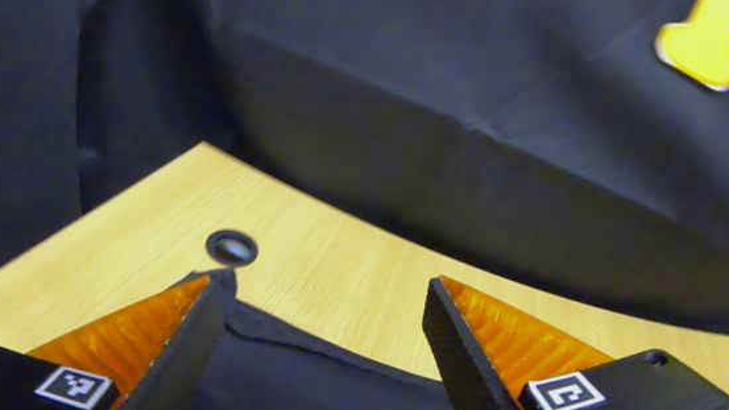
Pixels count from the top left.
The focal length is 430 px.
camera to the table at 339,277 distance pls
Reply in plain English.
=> From the viewpoint of this photo, the table at 339,277 is 44.0 cm away.
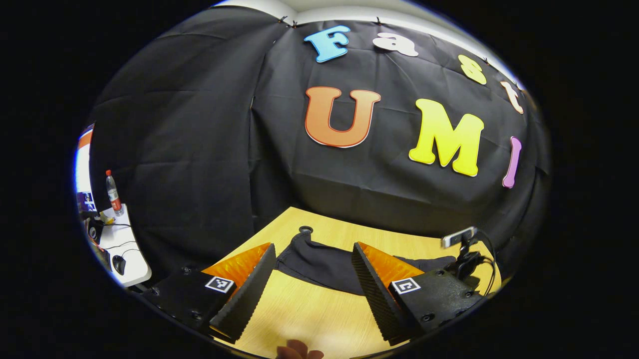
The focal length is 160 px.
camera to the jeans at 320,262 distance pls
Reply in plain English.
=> From the viewpoint of this photo, the jeans at 320,262 is 40.9 cm away.
